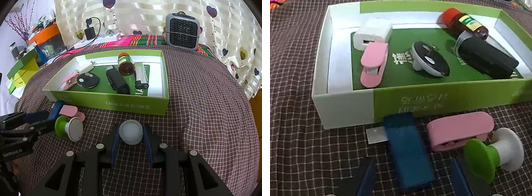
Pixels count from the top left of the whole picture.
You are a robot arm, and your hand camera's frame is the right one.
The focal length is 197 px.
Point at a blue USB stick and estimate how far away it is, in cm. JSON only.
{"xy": [409, 152], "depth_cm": 12.2}
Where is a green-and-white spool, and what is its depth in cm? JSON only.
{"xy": [495, 152], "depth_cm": 11.7}
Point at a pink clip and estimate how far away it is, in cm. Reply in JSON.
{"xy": [460, 129], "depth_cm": 13.0}
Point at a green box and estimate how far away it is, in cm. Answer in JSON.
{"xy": [444, 101], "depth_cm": 14.0}
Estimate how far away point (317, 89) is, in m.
0.117
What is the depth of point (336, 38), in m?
0.201
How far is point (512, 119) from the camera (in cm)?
16.6
